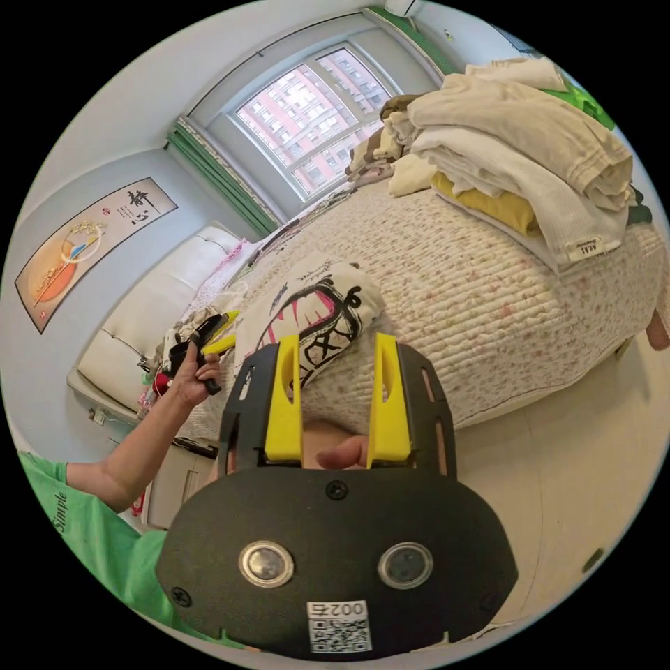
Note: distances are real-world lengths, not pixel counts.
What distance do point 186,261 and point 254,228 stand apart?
1.506 metres

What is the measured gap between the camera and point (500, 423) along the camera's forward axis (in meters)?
0.559

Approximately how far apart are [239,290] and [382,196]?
2.757 ft

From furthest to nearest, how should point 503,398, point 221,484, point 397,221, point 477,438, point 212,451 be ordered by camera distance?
point 212,451 > point 477,438 > point 397,221 > point 503,398 > point 221,484

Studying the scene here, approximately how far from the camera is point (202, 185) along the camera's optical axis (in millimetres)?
2038

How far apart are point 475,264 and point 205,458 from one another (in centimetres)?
170.3

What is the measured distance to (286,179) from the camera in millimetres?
2333

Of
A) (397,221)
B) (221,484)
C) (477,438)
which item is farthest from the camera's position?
(477,438)

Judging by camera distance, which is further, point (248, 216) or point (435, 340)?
point (248, 216)

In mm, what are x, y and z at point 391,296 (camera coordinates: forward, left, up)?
(278, -79, 64)

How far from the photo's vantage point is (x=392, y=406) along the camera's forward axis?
0.074m

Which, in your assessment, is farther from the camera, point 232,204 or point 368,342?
point 232,204

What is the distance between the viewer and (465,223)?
0.263 meters

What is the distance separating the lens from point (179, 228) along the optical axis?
173.2 centimetres

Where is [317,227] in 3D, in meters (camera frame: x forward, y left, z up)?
(0.913, 0.101, 0.577)

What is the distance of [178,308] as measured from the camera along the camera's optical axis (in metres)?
1.364

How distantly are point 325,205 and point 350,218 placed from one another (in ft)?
1.818

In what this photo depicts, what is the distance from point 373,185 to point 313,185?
7.732 ft

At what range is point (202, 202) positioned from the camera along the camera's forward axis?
81.32 inches

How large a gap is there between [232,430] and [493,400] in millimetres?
374

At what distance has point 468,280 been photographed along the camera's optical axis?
0.676 ft

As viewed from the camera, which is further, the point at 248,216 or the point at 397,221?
the point at 248,216

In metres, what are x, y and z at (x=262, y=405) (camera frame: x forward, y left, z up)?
(0.073, 0.030, -0.026)
